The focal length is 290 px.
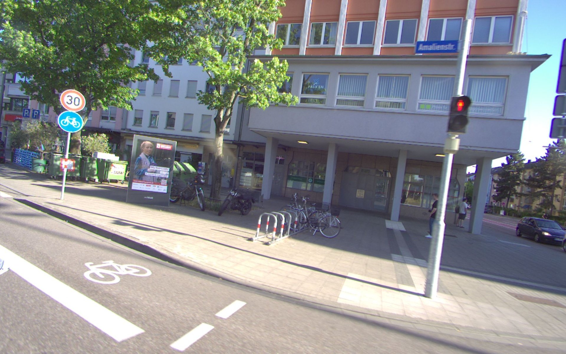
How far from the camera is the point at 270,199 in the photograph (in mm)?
20048

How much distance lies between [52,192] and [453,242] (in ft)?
51.4

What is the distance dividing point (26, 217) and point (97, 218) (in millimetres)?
1365

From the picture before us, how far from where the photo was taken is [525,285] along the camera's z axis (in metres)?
6.62

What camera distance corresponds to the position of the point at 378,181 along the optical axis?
70.0ft

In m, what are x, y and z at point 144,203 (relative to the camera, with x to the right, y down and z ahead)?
(-4.95, 0.62, 10.33)

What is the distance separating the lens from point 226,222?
904 cm

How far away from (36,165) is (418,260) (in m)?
19.3

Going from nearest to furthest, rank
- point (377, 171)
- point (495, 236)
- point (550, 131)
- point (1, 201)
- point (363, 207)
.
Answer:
point (550, 131)
point (1, 201)
point (495, 236)
point (363, 207)
point (377, 171)

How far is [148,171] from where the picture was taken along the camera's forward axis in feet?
34.0

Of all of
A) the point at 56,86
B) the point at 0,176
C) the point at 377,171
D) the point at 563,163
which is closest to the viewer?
the point at 0,176

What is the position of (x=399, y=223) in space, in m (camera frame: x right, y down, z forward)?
(6.36, 2.05, 16.07)

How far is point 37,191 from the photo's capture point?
10599mm

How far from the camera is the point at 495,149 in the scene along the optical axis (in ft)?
44.0

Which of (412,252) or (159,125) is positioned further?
(159,125)

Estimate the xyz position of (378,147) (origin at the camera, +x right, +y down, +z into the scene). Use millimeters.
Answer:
(5493, -2111, 17001)

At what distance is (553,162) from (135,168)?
73411 mm

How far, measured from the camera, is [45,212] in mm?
7340

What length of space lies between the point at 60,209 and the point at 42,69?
467 inches

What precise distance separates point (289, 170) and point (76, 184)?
15.6 metres

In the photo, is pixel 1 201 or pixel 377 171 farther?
pixel 377 171

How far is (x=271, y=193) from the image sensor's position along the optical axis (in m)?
20.1

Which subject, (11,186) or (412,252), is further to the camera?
(11,186)
